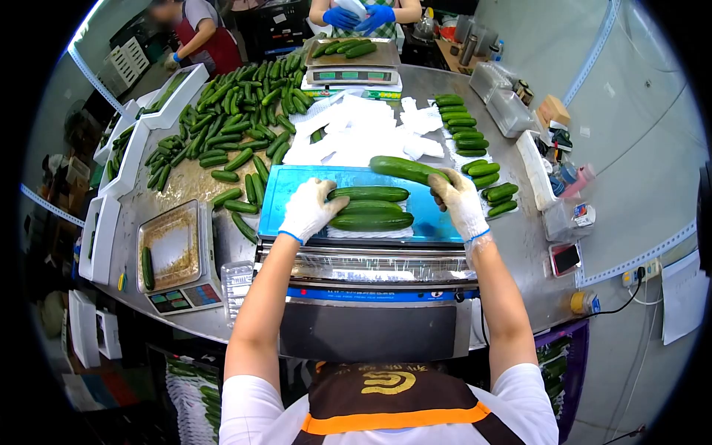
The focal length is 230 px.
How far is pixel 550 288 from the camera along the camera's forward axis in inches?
22.72

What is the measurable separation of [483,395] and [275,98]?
3.498 ft

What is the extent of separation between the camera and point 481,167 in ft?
2.143

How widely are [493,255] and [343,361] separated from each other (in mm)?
371

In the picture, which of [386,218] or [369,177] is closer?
[386,218]

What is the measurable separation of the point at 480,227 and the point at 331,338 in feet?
1.197

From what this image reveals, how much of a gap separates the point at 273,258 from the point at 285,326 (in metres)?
0.208

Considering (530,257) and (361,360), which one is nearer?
(361,360)

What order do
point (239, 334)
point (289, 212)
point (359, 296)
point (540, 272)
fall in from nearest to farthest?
1. point (239, 334)
2. point (289, 212)
3. point (359, 296)
4. point (540, 272)

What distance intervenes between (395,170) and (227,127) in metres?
0.711

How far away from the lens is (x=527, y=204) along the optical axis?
700mm

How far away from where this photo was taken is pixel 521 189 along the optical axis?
2.361ft

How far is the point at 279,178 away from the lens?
1.592 ft

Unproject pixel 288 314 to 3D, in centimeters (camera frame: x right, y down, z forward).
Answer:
(-16.9, 20.1, 44.3)

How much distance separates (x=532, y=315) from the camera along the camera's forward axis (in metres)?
0.543

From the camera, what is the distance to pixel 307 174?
0.491m

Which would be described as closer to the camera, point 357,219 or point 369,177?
point 357,219

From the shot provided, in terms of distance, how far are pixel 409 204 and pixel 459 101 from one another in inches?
24.51

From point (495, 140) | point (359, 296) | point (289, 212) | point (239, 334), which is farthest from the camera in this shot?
point (495, 140)

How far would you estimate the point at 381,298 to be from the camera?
1.506ft

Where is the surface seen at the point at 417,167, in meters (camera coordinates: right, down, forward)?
(0.083, -0.090, 0.358)

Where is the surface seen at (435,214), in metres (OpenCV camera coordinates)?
(0.147, -0.017, 0.472)

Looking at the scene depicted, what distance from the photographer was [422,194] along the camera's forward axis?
47.7 centimetres
